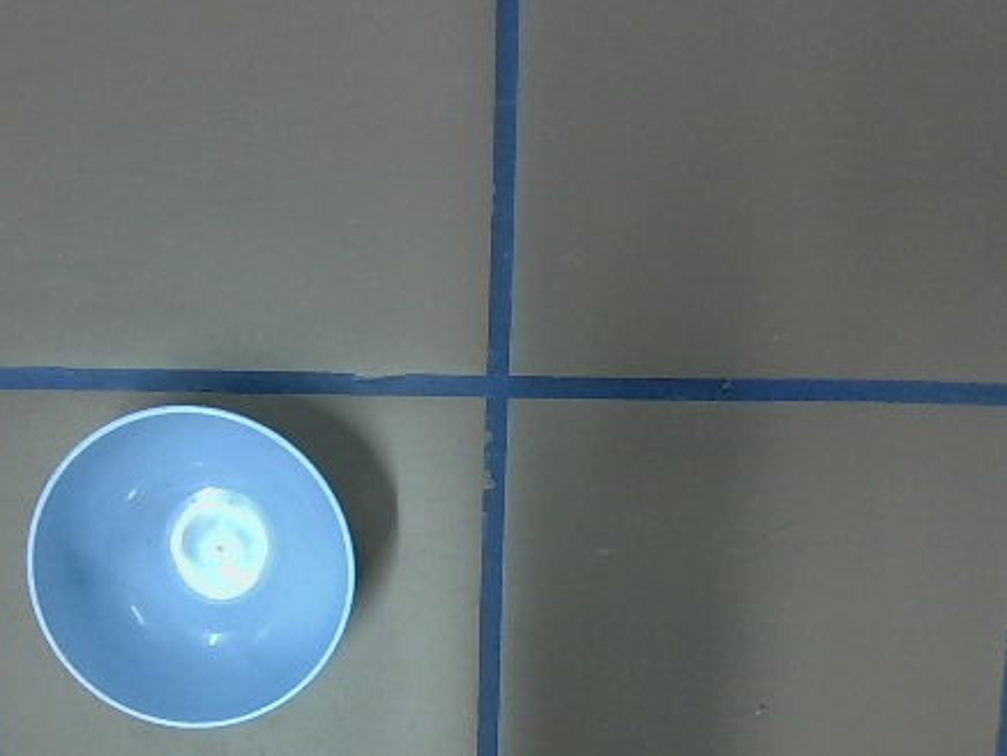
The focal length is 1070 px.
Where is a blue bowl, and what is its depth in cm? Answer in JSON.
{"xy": [190, 545], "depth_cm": 49.2}
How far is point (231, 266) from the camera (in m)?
0.48
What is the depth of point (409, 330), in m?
0.48
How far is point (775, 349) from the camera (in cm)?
47.2
